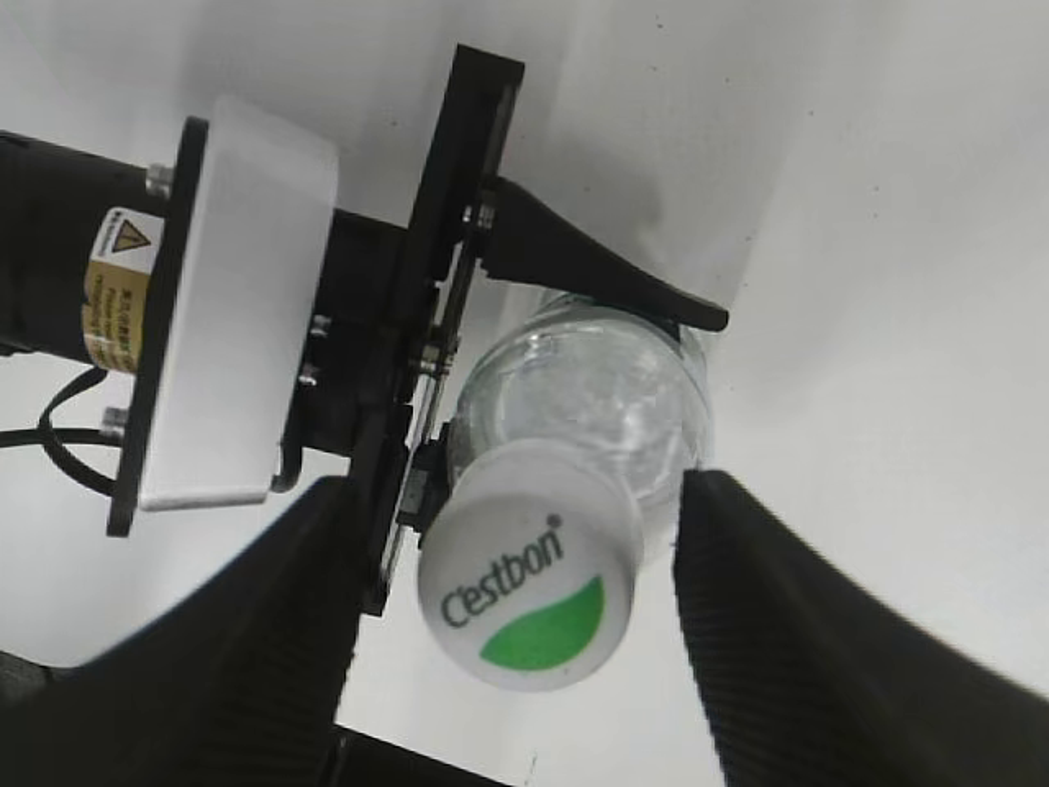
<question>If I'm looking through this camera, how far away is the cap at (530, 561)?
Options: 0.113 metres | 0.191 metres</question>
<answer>0.113 metres</answer>
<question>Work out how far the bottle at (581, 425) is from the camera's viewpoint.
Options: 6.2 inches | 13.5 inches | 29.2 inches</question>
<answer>6.2 inches</answer>
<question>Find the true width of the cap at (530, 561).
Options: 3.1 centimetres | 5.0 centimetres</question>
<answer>3.1 centimetres</answer>
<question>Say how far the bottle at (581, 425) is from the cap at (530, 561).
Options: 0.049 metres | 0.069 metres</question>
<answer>0.049 metres</answer>
